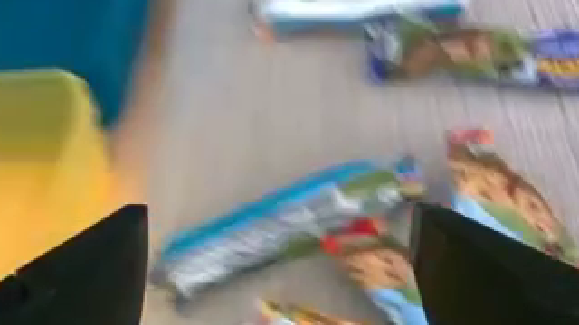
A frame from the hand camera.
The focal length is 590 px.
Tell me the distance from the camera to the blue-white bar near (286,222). 27.4 centimeters.
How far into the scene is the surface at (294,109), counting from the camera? 33.9 centimeters.
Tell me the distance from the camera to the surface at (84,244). 8.2 centimeters.
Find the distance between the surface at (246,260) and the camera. 27.3 centimeters.
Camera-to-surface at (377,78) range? 34.5 centimeters.
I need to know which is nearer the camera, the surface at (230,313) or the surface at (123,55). The surface at (230,313).
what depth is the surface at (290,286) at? 28.3 centimeters.
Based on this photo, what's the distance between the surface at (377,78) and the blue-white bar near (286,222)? 11.6 centimeters.
